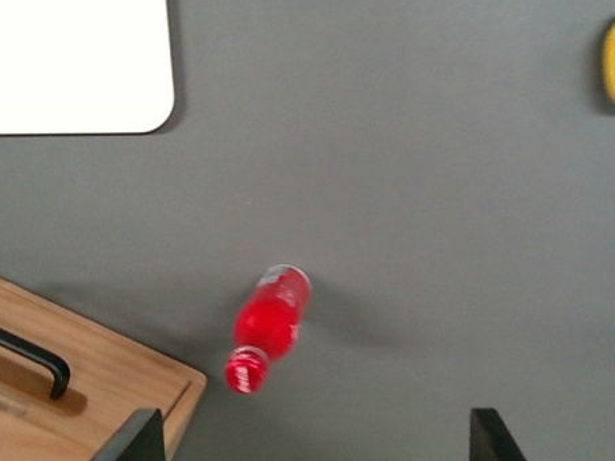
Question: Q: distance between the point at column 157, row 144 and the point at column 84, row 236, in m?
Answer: 0.124 m.

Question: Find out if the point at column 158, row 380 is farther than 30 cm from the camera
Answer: Yes.

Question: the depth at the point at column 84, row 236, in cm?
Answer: 54.1 cm.

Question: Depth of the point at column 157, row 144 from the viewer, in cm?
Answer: 51.1 cm.

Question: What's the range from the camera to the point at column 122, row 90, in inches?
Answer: 19.5 in.

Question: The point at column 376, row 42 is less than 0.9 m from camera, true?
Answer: Yes.

